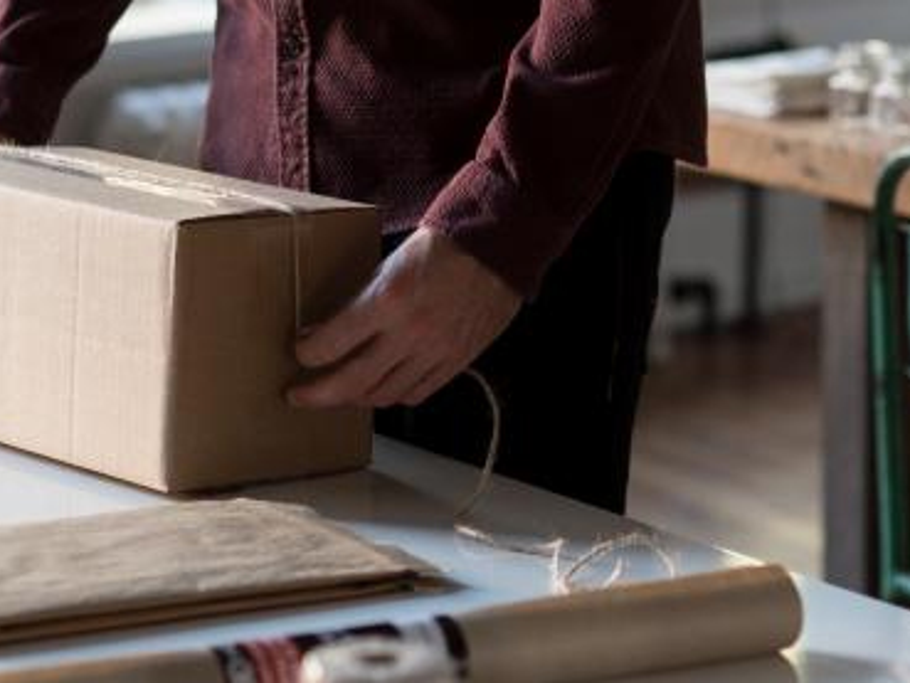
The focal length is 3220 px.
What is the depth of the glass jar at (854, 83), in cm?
311.9
